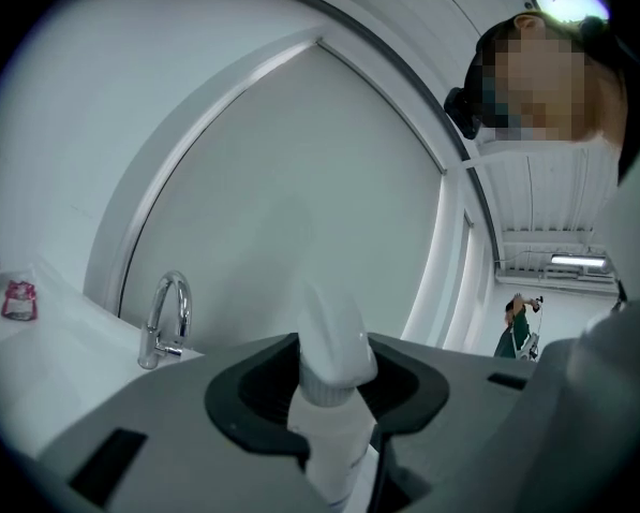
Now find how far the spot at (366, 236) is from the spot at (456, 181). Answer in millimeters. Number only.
1281
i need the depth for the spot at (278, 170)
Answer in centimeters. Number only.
61.0
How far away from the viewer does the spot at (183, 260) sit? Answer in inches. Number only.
18.6
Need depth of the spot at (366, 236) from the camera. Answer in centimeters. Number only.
84.2
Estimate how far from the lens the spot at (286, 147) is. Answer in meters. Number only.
0.618
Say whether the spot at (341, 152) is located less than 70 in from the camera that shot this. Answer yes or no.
yes
